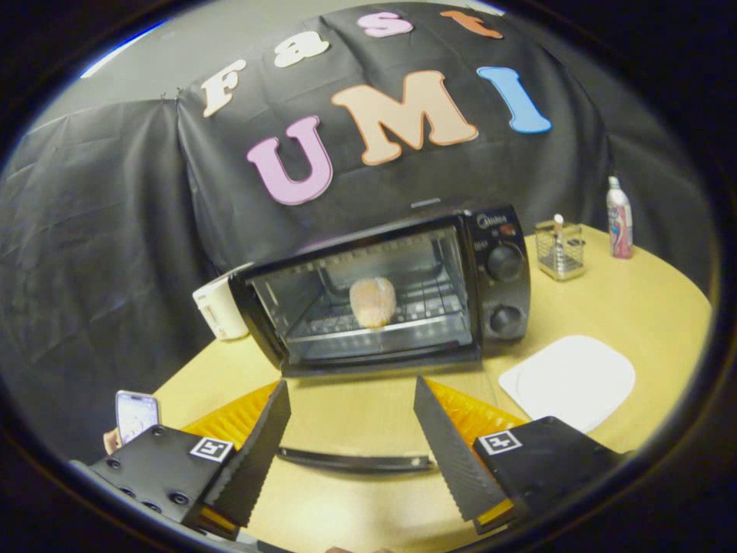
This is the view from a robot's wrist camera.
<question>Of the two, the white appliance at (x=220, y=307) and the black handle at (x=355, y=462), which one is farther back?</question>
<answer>the white appliance</answer>
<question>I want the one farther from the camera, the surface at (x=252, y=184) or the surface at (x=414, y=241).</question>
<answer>the surface at (x=252, y=184)</answer>
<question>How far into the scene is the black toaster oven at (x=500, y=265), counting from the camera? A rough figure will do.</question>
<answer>218 mm</answer>
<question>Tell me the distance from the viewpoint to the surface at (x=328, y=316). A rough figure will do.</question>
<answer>404 mm</answer>
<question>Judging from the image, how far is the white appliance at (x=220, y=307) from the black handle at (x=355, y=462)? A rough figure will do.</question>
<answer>499 mm</answer>
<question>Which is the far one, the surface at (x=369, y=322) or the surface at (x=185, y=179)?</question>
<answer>the surface at (x=185, y=179)</answer>
